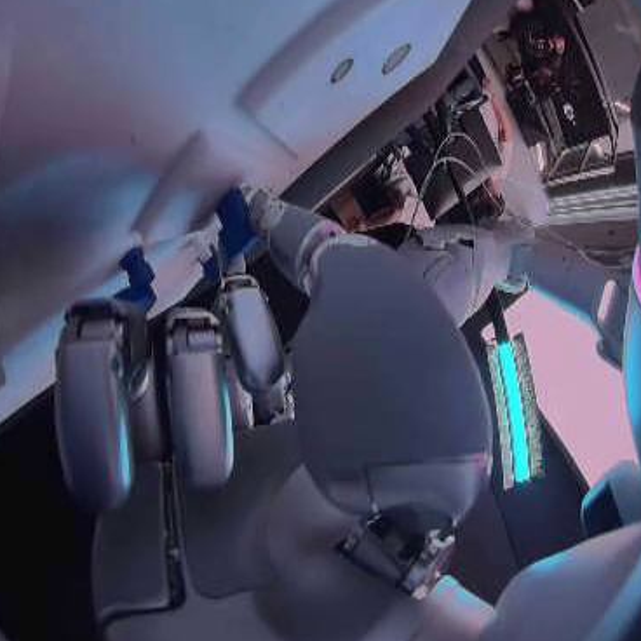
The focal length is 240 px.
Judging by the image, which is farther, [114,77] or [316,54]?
[316,54]

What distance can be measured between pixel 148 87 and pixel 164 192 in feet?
0.144

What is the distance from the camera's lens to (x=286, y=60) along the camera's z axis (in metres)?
0.062

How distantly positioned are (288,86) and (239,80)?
19 mm

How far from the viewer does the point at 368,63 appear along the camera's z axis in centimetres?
8.8

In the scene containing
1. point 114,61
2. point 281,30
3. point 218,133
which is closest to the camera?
point 114,61

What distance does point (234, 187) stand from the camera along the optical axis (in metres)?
0.122

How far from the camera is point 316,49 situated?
0.061 meters

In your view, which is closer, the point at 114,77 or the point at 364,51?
the point at 114,77

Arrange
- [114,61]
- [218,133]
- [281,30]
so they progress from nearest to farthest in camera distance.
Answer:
[114,61]
[281,30]
[218,133]

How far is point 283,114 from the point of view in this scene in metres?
0.085

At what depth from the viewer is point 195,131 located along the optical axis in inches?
2.56

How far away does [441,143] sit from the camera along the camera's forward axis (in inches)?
21.26

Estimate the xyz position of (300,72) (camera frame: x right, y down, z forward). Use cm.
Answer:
(-0.5, -7.2, 6.6)

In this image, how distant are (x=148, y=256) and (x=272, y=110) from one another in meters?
0.101

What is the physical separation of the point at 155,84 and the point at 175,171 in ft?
0.122

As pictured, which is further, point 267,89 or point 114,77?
point 267,89

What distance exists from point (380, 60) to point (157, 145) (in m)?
0.114

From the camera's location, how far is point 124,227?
74 millimetres

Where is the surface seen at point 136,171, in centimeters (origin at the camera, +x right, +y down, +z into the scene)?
(-6.1, -3.9, 5.7)

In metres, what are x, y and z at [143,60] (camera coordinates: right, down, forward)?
(-0.039, -0.047, 0.030)

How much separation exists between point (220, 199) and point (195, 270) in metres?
0.135

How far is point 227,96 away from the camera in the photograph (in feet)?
0.203
